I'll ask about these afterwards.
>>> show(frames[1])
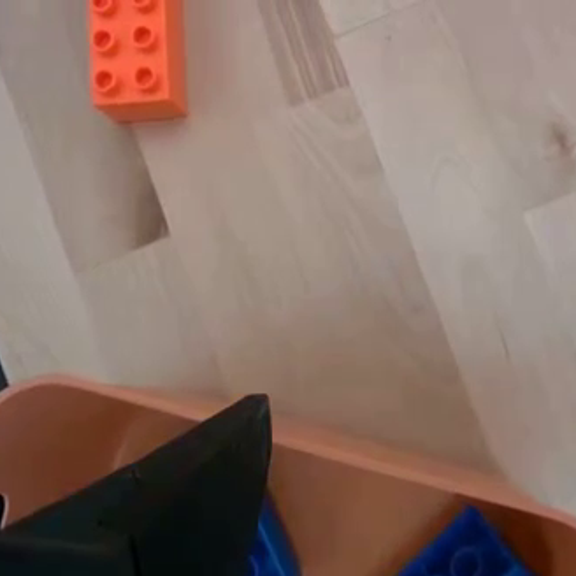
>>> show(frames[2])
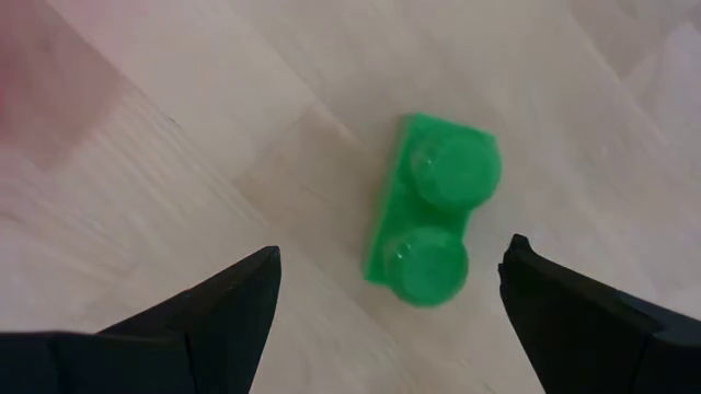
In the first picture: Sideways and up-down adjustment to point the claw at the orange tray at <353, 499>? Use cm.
left: 1.9, then down: 9.9
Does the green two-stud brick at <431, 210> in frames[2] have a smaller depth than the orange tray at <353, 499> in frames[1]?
Yep
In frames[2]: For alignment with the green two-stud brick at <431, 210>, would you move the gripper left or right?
right
